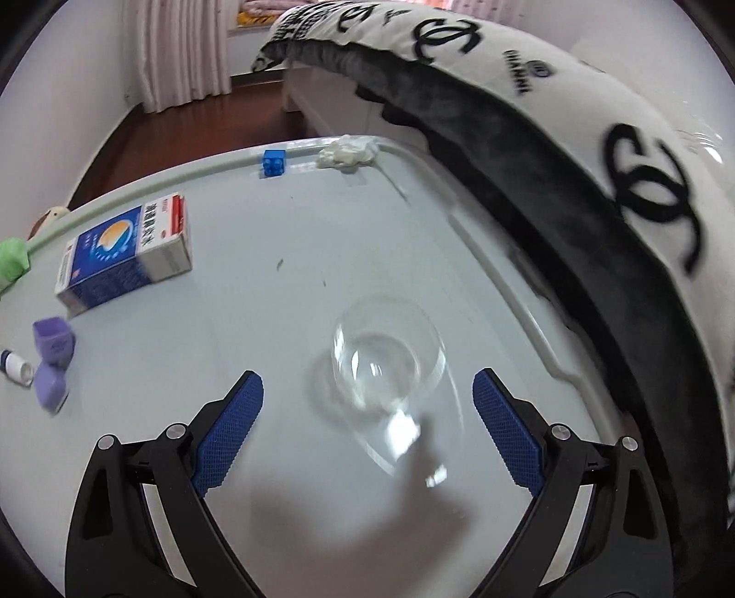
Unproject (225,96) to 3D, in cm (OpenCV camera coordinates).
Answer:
(-93.0, -130.5, 128.5)

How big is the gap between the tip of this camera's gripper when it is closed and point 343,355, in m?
0.021

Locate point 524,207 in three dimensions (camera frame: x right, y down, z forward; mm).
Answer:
(130, -77, 203)

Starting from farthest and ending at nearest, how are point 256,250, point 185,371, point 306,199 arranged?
point 306,199 > point 256,250 > point 185,371

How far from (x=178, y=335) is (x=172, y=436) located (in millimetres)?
91

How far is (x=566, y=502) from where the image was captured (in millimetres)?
40

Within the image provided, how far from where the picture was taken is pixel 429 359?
0.494 feet

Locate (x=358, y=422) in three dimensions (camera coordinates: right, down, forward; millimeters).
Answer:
(-6, 59, 127)

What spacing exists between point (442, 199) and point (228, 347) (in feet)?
0.663

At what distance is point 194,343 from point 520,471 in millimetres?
161

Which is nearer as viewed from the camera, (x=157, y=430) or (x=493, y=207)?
(x=157, y=430)

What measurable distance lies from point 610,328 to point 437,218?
167 mm

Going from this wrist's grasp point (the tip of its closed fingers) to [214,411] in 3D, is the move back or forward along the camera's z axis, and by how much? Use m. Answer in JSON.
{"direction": "back", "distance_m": 0.054}

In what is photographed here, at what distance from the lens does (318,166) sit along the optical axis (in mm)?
233

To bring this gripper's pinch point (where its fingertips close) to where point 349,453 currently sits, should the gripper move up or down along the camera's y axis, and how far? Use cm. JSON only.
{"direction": "down", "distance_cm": 3.7}

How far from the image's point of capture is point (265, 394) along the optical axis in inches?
4.99

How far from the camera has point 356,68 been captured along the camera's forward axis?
0.323 m

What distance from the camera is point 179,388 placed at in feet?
0.387

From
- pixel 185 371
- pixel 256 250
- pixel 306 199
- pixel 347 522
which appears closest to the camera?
pixel 347 522

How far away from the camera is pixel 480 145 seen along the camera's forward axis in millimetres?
218

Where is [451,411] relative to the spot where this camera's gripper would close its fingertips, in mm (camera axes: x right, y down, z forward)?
(43, 24, 5)

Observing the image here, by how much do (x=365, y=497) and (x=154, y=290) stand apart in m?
0.172

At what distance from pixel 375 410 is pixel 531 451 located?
8.2cm

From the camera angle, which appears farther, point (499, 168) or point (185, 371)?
point (499, 168)

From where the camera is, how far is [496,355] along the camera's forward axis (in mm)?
158

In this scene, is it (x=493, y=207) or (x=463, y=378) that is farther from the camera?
(x=493, y=207)

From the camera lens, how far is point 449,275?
18.6 centimetres
